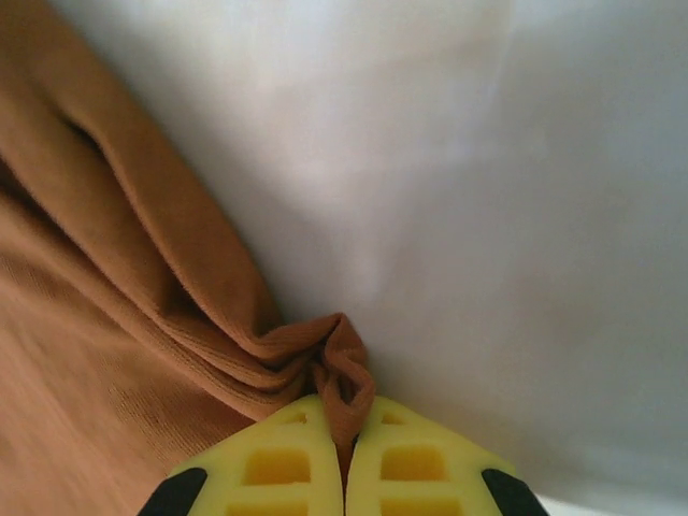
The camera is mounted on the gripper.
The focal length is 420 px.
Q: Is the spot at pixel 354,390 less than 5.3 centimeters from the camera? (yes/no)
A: no
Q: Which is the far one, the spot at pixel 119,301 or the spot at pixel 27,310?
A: It would be the spot at pixel 27,310.
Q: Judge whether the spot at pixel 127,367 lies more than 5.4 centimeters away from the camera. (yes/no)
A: yes
